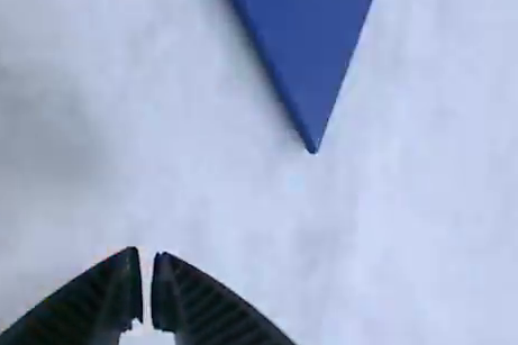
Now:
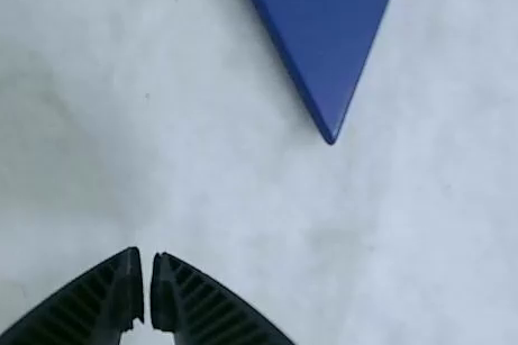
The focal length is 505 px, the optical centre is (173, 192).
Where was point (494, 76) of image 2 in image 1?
[451, 99]
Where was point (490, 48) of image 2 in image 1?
[446, 75]
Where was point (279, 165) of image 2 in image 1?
[269, 173]
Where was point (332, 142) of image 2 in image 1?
[314, 151]
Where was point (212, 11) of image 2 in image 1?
[213, 40]
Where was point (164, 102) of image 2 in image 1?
[171, 116]
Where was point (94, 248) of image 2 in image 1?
[106, 247]
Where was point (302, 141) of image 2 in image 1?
[290, 152]
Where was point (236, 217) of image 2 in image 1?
[232, 219]
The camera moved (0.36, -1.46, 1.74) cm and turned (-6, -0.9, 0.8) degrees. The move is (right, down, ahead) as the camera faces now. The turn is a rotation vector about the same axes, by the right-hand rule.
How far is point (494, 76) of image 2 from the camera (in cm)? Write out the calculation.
In image 1: (451, 99)
Lens distortion: small
With the camera's turn undone = (451, 99) rotated by (6, 0.9, -0.8) degrees = (467, 38)
Parallax in y = 38 − 76 = -38 px
Pixels from centre = 38 − 192 = -154 px
Depth = (focal length × move down − pixels from centre × move ahead) ÷ parallax = (505 × (-1.46) − (-154) × 1.74) ÷ (-38) = (-737.3 − (-267.96)) ÷ (-38) = -469.34 ÷ (-38) = 12.4 cm
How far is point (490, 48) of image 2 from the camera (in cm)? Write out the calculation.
In image 1: (446, 75)
Lens distortion: small
With the camera's turn undone = (446, 75) rotated by (6, 0.9, -0.8) degrees = (463, 12)
Parallax in y = 12 − 48 = -36 px
Pixels from centre = 12 − 192 = -180 px
Depth = (focal length × move down − pixels from centre × move ahead) ÷ parallax = (505 × (-1.46) − (-180) × 1.74) ÷ (-36) = (-737.3 − (-313.2)) ÷ (-36) = -424.1 ÷ (-36) = 11.8 cm
